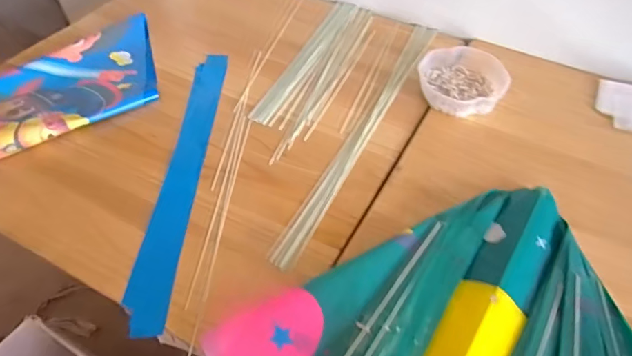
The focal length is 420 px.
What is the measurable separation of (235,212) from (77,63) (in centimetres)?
48.9

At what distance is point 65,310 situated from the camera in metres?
1.095

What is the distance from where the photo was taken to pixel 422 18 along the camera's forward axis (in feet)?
3.730

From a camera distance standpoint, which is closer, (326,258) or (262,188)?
(326,258)

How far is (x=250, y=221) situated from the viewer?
61.8 cm

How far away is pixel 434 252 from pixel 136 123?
0.539 m

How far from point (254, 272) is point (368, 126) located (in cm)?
32.2

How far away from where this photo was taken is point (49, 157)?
27.52 inches

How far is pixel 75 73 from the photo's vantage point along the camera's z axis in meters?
0.844

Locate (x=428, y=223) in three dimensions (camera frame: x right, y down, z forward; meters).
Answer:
(0.155, 0.062, 0.568)

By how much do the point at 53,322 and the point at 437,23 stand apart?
1210 millimetres

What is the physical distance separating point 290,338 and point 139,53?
675 millimetres

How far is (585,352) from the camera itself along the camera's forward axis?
45.2 centimetres

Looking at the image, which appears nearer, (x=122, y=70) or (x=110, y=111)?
(x=110, y=111)

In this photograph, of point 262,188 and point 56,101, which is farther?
point 56,101

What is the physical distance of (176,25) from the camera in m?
1.113

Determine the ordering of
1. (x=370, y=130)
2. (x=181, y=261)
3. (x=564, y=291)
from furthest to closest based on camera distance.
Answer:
(x=370, y=130)
(x=181, y=261)
(x=564, y=291)

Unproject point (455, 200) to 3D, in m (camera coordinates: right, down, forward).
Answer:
(0.205, 0.033, 0.609)

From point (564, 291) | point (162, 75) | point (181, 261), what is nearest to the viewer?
point (564, 291)

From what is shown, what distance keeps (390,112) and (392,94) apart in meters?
0.049

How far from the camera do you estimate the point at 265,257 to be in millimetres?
577

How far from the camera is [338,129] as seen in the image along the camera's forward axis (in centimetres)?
73.5

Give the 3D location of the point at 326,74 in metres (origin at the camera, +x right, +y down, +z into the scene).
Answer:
(0.023, -0.203, 0.839)
